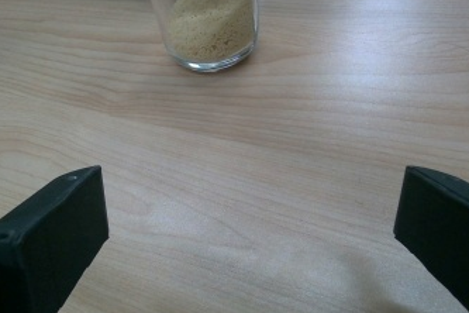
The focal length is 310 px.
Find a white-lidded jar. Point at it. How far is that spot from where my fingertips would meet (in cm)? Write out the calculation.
Where the fingertips would meet: at (249, 174), depth ≈ 11.2 cm
White-lidded jar: at (207, 16), depth ≈ 16.0 cm
Forward = object depth − fingertip depth = 16.0 − 11.2 = 4.8 cm
Right of the fingertips ≈ -1.8 cm
Down from the fingertips ≈ -8.0 cm
Distance = √(forward² + right² + down²) = √(4.8² + (-1.8)² + (-8.0)²) = 9.5 cm
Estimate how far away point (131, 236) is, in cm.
13.2
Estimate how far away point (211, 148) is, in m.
0.15
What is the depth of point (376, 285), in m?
0.11
